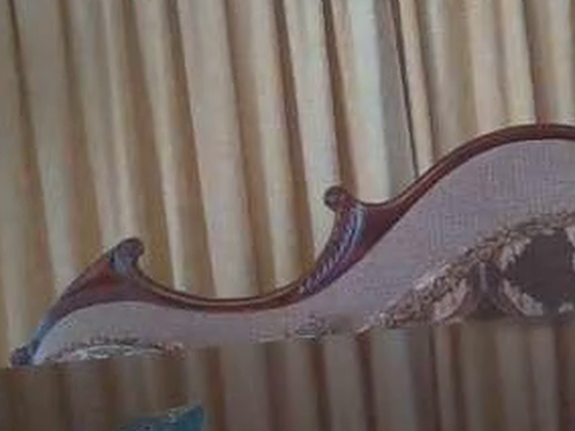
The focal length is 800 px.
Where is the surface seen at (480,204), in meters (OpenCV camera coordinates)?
(0.488, -0.028, 1.974)

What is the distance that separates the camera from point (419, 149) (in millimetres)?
2566

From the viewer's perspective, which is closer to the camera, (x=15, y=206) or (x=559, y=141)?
(x=559, y=141)

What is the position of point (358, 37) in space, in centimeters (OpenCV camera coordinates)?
(22.9, -56.4, 252.7)

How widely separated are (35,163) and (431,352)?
219.1cm

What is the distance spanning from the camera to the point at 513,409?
0.56 metres

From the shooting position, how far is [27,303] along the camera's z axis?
273.5 centimetres

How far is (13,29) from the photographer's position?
267.8 centimetres

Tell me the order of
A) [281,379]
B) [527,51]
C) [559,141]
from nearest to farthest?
[281,379] < [559,141] < [527,51]

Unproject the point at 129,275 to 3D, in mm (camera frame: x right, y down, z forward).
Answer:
(-412, 158, 2128)

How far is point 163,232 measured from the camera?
2.66m

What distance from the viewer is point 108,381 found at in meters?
0.79

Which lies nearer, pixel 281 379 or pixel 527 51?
pixel 281 379

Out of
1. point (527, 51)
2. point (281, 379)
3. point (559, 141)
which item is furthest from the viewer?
point (527, 51)

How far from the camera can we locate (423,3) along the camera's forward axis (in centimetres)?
255.5

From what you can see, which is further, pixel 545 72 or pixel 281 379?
pixel 545 72

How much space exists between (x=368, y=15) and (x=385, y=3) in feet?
0.23

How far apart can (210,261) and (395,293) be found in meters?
0.87

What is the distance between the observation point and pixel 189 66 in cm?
262.4

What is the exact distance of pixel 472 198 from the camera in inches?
78.25

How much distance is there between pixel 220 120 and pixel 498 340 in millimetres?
1940

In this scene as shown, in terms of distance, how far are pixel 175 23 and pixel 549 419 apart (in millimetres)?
2294

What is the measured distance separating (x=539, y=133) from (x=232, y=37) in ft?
3.53
